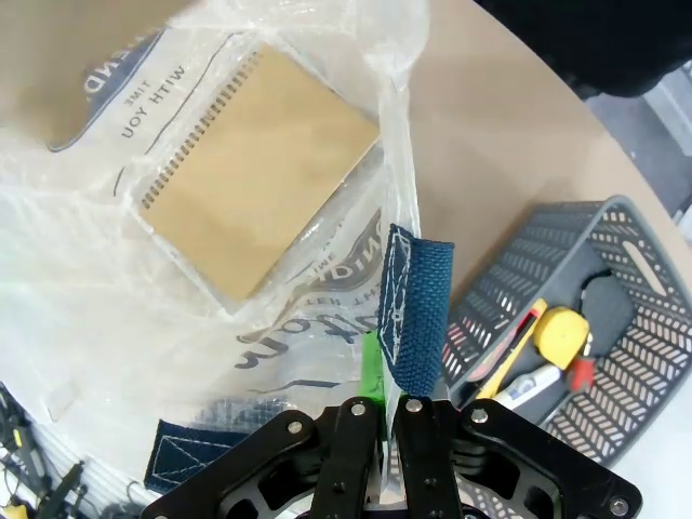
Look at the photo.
range to the point at x=646, y=332 (inches) = 14.9
the point at x=647, y=463 camera distance (inches) = 18.4
the point at x=574, y=279 / the point at x=646, y=332 distance (inches) = 5.0
depth to the point at x=574, y=279 (inches) = 15.7
